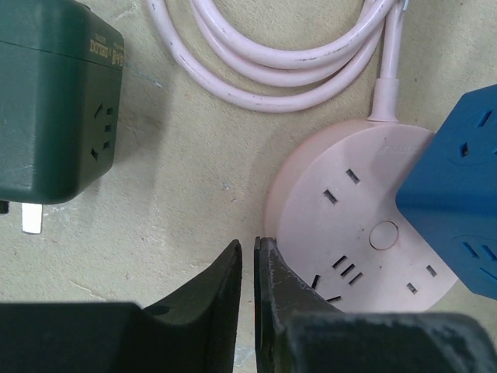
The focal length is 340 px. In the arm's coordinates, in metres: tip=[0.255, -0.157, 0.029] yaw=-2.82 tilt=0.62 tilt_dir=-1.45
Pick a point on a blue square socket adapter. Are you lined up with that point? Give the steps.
Blue square socket adapter: pixel (495, 196)
Going straight down, the gripper lands at: (249, 228)
Gap right in the image ≈ 0.058 m
Gap up in the image ≈ 0.037 m
Image right, in the arm's axes = (cos(yaw), sin(yaw)) = (cos(-2.82), sin(-2.82)) = (-0.949, -0.316)
Image up, in the arm's axes = (-sin(yaw), cos(yaw)) = (0.316, -0.949)
Move = gap right × image right + gap up × image up = 0.058 × (-0.949, -0.316) + 0.037 × (0.316, -0.949) = (-0.043, -0.053) m
Goal = tip + move = (0.255, -0.157) + (-0.043, -0.053) = (0.212, -0.210) m
Distance to move = √((-0.043)² + (-0.053)²) = 0.068 m
Lined up (within 0.02 m)? 0.068 ≥ 0.02, so no
